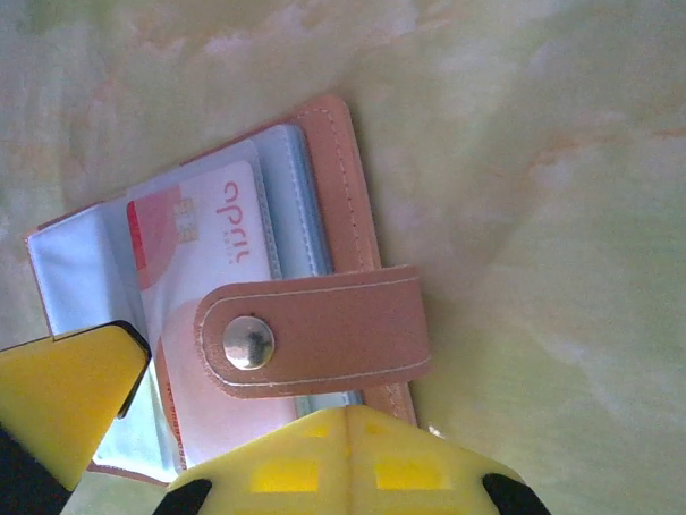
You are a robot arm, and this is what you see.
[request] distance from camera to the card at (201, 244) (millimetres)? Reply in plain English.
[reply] The image puts the card at (201, 244) at a depth of 117 mm.
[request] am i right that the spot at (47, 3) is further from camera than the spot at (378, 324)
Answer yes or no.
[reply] yes
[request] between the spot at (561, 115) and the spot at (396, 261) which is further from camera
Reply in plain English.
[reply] Of the spot at (561, 115) and the spot at (396, 261), the more remote from the camera is the spot at (396, 261).
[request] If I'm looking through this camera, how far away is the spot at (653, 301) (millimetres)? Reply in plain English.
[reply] The distance between the lens and the spot at (653, 301) is 74 mm.
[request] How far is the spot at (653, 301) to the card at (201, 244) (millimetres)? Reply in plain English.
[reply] The segment joining the spot at (653, 301) and the card at (201, 244) has a length of 100 mm.
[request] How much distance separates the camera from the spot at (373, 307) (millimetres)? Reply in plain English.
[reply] The depth of the spot at (373, 307) is 81 mm.
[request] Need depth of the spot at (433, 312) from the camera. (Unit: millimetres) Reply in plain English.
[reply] The z-distance from the camera to the spot at (433, 312) is 95 mm.
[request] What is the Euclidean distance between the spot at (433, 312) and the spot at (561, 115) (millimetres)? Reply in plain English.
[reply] Measured in 3D, the distance from the spot at (433, 312) to the spot at (561, 115) is 45 mm.
